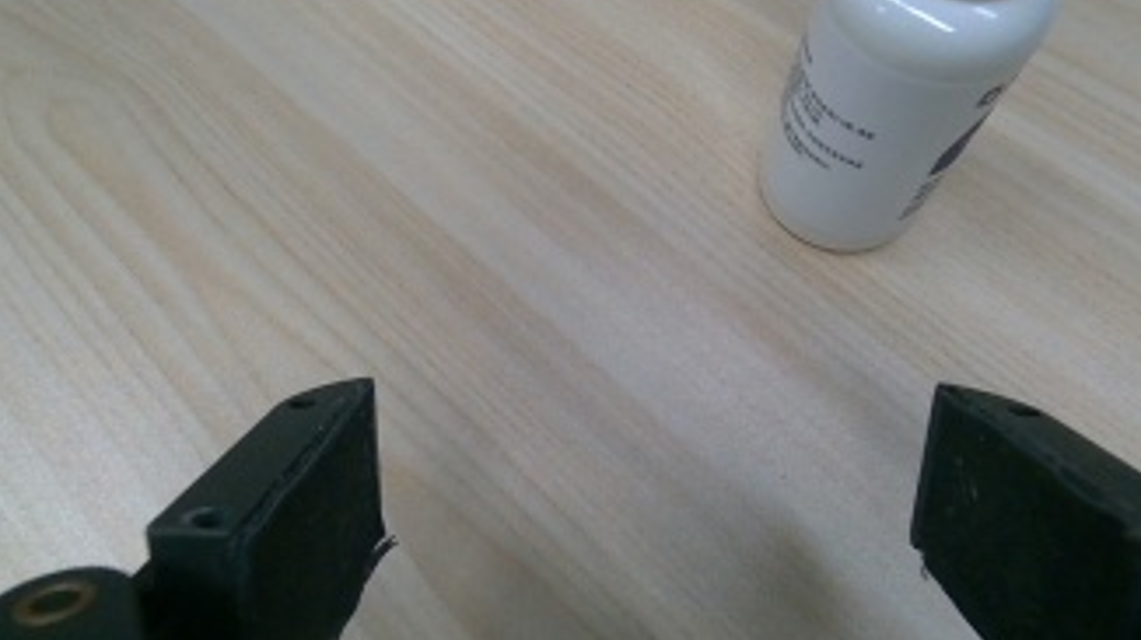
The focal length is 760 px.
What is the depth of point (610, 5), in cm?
16.8
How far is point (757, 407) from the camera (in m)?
0.133
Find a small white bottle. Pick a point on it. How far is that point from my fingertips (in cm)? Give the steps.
Where the fingertips would meet: at (633, 411), depth: about 11.2 cm
Small white bottle: at (932, 15), depth: about 9.8 cm
Ahead = object depth - fingertip depth = 9.8 - 11.2 = -1.4 cm
Right of the fingertips: about 3.8 cm
Down from the fingertips: about -5.2 cm
Distance = sqrt(ahead^2 + right^2 + down^2) = sqrt((-1.4)^2 + 3.8^2 + (-5.2)^2) = 6.6 cm
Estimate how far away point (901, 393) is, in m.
0.134
